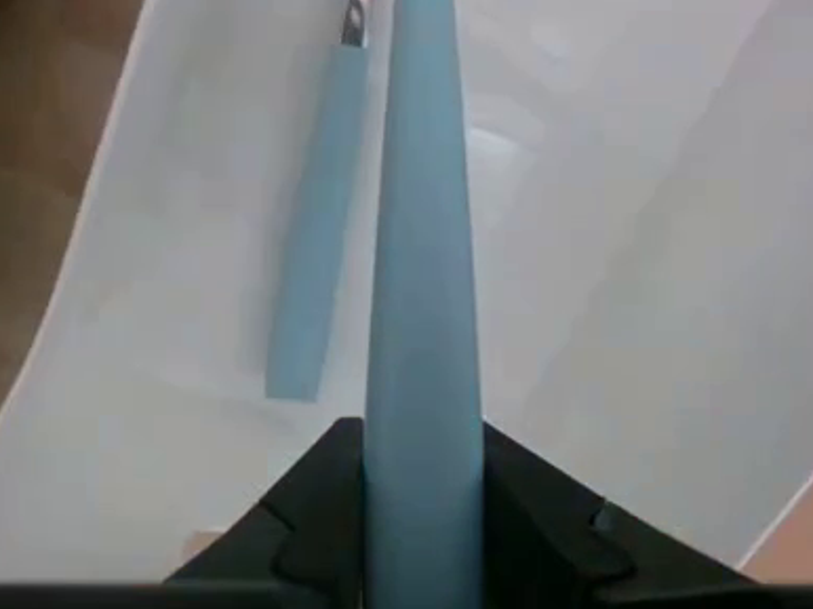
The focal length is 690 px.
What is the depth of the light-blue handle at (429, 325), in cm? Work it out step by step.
True span ~ 1.3 cm
Endpoints: (373, 325), (474, 325)
Apparent span = 474 - 373 = 101 px
Distance from the camera = focal length * true span / apparent span = 690 * 1.3 / 101 = 8.9 cm
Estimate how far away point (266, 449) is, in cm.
20.6
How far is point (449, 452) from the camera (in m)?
0.083
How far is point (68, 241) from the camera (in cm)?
17.0
